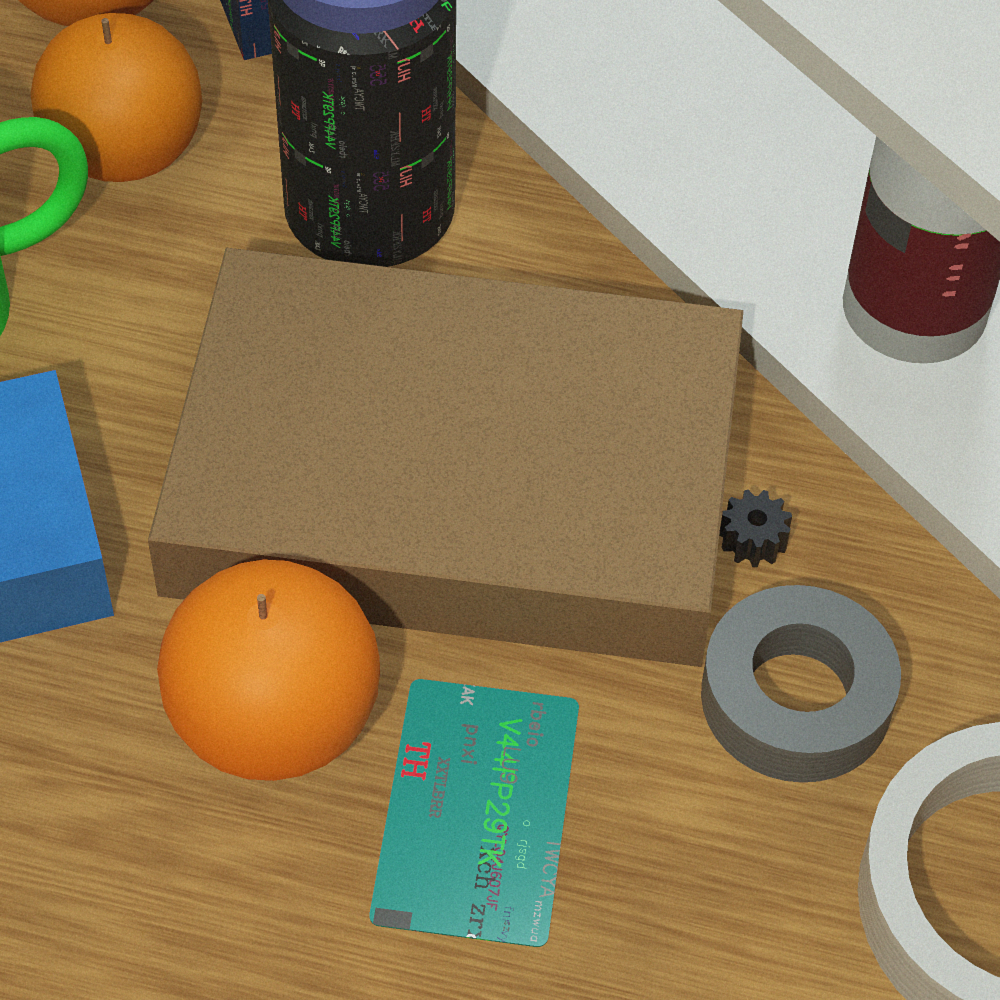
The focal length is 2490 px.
Question: What's the as-the-crow-flies distance from the gear at 755,528 to point 832,53?
Answer: Close to 163 mm.

Question: what is distance of the box at 459,452 to the camera
Answer: I'd estimate 803 mm.

Question: Which one is more in the foreground, the card at 476,813 or point 269,209?
Answer: The card at 476,813 is in front.

Question: Let me know the depth of point 628,201.
Answer: The camera is 892 mm from point 628,201.

Question: What depth would a depth sensor at the camera report for the gear at 755,528?
Answer: It's roughly 815 mm from the lens.

